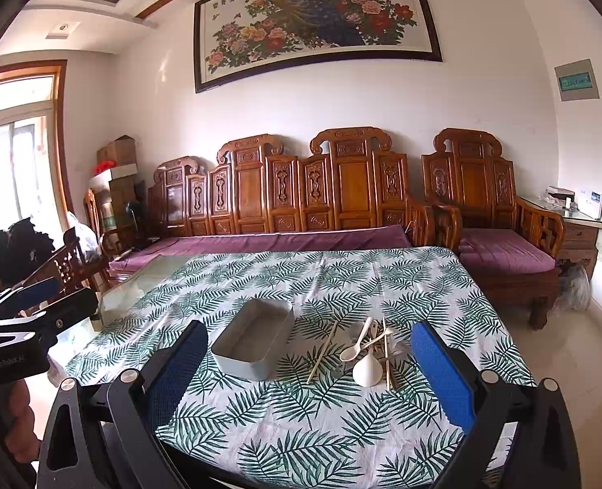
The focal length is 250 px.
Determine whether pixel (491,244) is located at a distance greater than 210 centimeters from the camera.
Nope
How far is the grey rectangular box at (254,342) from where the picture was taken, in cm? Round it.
Looks like 53 centimeters.
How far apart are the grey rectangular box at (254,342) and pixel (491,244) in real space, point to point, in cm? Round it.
My estimate is 122 centimeters.
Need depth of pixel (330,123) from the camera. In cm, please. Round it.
Around 151 centimeters.
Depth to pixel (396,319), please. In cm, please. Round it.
The depth is 54 centimeters.
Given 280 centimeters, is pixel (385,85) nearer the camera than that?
Yep
